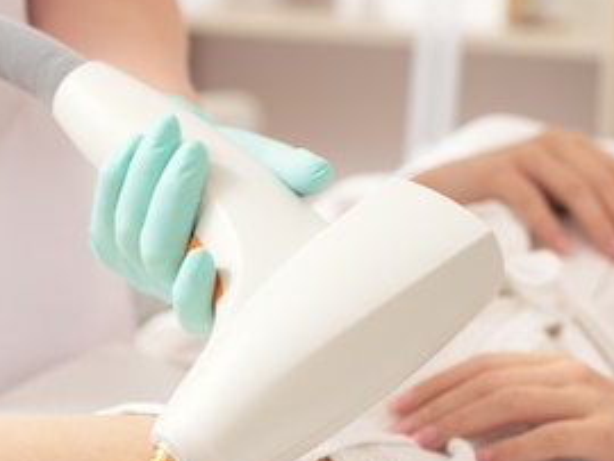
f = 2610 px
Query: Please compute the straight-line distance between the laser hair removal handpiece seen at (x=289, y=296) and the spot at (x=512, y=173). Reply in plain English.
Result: The actual distance between the laser hair removal handpiece seen at (x=289, y=296) and the spot at (x=512, y=173) is close to 1.9 feet.
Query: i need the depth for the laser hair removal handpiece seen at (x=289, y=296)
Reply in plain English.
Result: The distance from the camera to the laser hair removal handpiece seen at (x=289, y=296) is 4.4 feet.
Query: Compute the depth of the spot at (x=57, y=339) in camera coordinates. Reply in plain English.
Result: The distance from the camera to the spot at (x=57, y=339) is 6.1 feet.
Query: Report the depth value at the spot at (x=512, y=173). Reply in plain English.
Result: From the viewpoint of this photo, the spot at (x=512, y=173) is 6.1 feet away.
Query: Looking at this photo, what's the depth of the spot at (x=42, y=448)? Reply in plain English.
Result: The distance from the camera to the spot at (x=42, y=448) comes out to 4.6 feet.
